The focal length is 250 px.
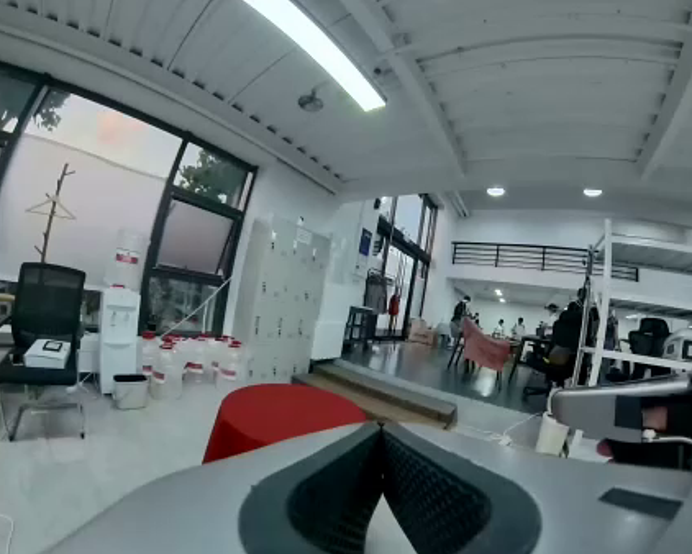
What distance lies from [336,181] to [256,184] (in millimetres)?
1194

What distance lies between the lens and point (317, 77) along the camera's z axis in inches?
72.88

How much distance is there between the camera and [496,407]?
185.7cm

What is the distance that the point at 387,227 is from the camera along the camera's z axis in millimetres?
4832

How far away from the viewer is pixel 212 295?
266.5 centimetres

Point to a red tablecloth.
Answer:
(279, 412)

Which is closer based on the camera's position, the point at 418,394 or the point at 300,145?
the point at 418,394

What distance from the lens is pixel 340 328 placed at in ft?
10.610

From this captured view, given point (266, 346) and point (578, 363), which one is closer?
point (578, 363)

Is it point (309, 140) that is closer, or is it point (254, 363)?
point (254, 363)

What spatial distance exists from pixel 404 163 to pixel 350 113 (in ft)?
3.137

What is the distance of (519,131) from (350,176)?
7.510 feet

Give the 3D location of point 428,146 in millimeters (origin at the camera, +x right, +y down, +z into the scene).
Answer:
(859, -1437, 2451)

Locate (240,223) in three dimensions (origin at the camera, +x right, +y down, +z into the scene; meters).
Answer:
(-1.280, -0.655, 2.924)

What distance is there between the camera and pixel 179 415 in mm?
1537

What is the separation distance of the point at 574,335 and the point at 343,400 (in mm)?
2792

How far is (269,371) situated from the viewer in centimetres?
250.7

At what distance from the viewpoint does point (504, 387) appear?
8.085ft
